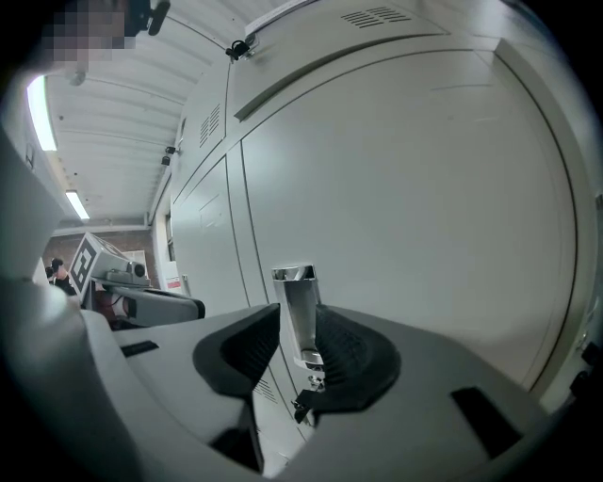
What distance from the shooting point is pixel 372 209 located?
0.269 feet

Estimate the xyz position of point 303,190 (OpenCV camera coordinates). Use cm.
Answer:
(0.2, -3.6, 10.5)

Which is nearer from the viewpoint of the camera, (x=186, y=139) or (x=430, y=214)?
(x=430, y=214)

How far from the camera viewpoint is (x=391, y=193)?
75 mm

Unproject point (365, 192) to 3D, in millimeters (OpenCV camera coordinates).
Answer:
(41, -29, 83)

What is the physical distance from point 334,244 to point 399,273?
0.045 m

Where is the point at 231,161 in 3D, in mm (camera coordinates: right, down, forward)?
(-84, -92, 150)

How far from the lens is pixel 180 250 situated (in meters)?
0.263

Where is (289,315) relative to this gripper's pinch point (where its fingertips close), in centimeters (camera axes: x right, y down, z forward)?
(-0.3, 1.7, 1.1)

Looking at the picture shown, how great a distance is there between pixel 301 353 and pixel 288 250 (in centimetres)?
10.1

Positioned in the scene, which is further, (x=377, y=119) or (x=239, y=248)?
(x=239, y=248)

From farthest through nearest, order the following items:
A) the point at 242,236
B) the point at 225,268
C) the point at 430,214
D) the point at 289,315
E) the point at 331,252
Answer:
the point at 225,268, the point at 242,236, the point at 289,315, the point at 331,252, the point at 430,214

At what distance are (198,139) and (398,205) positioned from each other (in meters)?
0.336

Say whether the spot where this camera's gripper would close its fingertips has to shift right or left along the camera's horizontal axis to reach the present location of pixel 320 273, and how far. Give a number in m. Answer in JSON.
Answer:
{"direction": "right", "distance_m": 0.022}

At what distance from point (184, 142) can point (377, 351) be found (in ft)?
1.590

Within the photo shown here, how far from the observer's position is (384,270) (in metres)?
0.080

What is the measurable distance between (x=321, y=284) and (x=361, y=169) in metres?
0.085

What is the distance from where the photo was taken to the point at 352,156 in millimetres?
85

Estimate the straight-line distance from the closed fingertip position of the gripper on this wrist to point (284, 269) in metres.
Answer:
0.029

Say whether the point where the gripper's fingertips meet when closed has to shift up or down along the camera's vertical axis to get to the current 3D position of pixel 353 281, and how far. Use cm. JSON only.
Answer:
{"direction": "up", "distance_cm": 2.4}

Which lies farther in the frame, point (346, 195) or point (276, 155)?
point (276, 155)

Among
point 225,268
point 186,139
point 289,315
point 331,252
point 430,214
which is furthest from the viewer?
point 186,139

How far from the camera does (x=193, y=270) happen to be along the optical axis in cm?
22.7

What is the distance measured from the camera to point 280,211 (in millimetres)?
117

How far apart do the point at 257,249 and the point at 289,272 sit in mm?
41

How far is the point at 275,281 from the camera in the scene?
0.405 feet

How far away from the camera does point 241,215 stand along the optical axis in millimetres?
142
